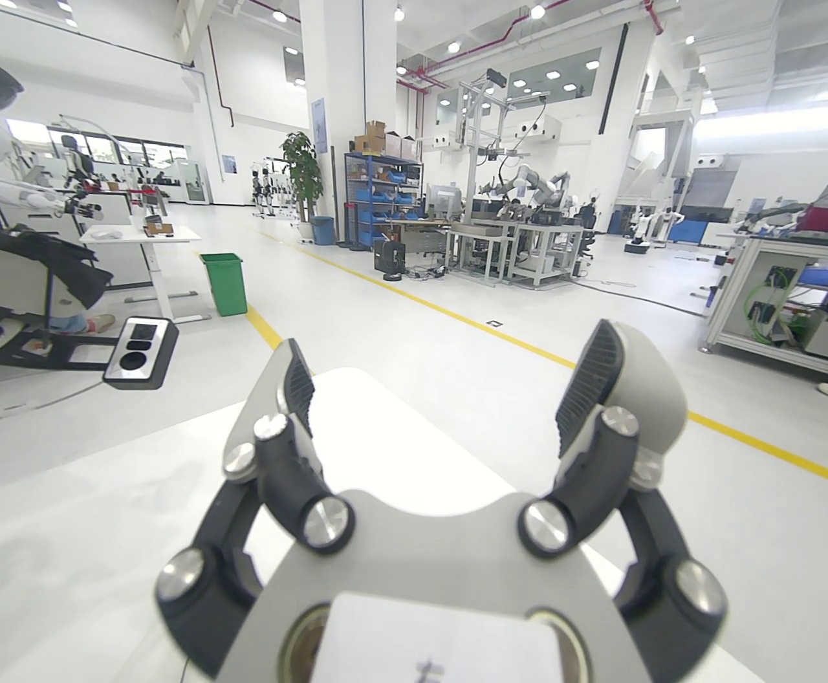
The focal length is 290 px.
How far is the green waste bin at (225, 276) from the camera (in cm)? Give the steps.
Physical size ≈ 49.1 cm
Edge pixels: (220, 253), (227, 316)
Size in pixels = √((227 − 220)² + (316 − 253)²) = 63 px
Distance from the camera = focal length × physical size / size in pixels = 290 × 49.1 / 63 = 226.0 cm
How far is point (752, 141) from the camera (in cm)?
515.2
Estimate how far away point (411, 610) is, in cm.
4.4
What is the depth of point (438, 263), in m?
4.625
